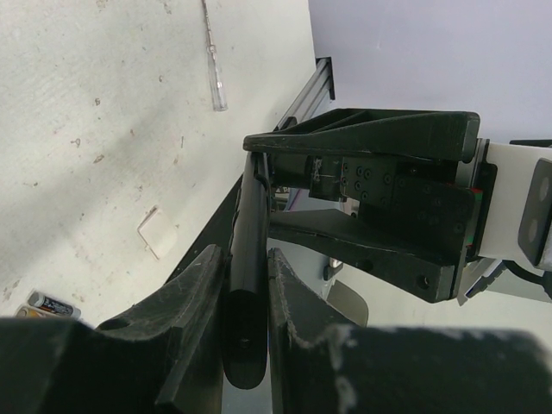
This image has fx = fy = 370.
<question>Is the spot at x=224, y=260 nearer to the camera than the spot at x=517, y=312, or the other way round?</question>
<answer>spot at x=224, y=260</answer>
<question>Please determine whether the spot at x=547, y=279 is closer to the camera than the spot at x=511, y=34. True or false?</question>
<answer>true</answer>
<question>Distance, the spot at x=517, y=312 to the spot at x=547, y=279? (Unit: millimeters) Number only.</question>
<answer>2565</answer>
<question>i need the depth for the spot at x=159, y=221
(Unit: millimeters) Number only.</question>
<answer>370</answer>
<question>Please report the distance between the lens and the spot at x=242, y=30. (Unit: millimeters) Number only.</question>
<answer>467</answer>
